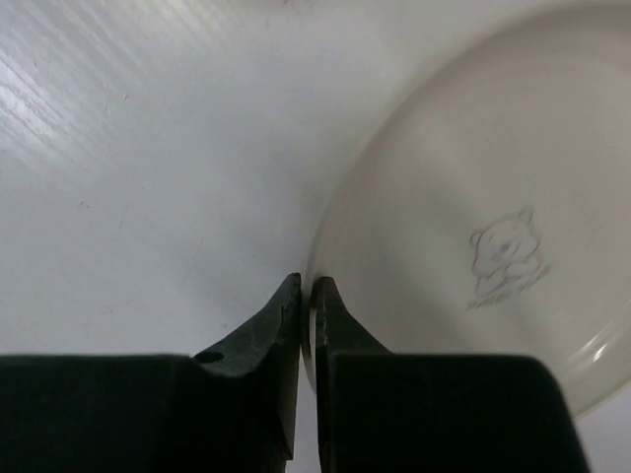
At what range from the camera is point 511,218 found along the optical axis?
0.150 meters

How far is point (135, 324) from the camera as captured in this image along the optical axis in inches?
5.74

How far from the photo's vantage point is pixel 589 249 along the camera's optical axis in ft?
0.533

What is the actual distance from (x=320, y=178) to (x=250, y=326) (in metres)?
0.059

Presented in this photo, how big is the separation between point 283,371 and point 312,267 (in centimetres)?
7.2

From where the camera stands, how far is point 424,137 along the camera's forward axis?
13.3 centimetres

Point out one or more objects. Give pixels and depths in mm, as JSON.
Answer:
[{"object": "cream plate", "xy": [473, 227], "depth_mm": 149}]

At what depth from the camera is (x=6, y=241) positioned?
124 mm

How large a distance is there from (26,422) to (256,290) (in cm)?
11.9

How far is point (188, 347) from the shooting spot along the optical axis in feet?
0.508

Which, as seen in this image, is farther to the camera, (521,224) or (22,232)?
(521,224)

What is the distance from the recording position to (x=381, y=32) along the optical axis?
0.381 feet

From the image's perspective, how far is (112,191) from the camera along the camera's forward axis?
0.124m

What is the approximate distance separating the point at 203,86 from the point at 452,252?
0.108 meters

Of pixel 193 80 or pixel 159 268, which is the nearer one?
pixel 193 80

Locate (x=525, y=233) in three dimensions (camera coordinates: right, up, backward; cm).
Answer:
(8.1, 0.1, -15.4)

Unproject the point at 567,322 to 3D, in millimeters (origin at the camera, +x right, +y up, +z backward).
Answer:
(114, -41, -179)

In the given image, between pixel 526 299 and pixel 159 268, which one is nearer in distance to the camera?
pixel 159 268
